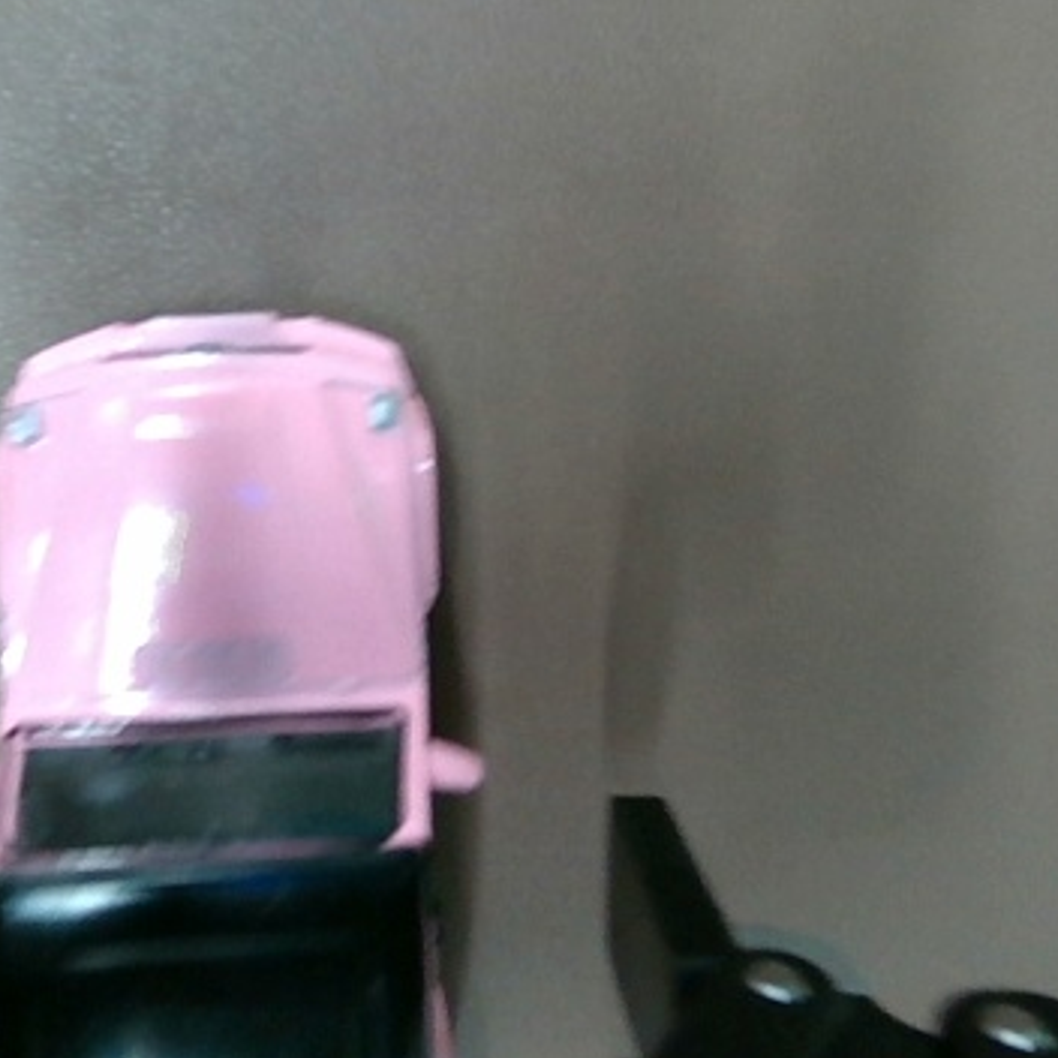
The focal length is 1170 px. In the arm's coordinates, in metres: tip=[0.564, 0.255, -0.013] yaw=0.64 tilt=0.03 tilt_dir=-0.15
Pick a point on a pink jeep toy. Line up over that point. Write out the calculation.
Pink jeep toy: at (199, 801)
Going straight down, the gripper lands at: (311, 832)
Error right in the image ~ -0.010 m
Error up in the image ~ 0.023 m
Image right, in the arm's axes = (cos(yaw), sin(yaw)) = (cos(0.64), sin(0.64)) = (0.802, 0.597)
Image up, in the arm's axes = (-sin(yaw), cos(yaw)) = (-0.597, 0.802)
Move = error right * image right + error up * image up = -0.010 * (0.802, 0.597) + 0.023 * (-0.597, 0.802) = (-0.022, 0.012) m
New position = tip + move = (0.564, 0.255) + (-0.022, 0.012) = (0.542, 0.267) m
Distance to move = sqrt((-0.022)**2 + 0.012**2) = 0.025 m
Lined up already (within 0.02 m)? 0.025 >= 0.02, so no
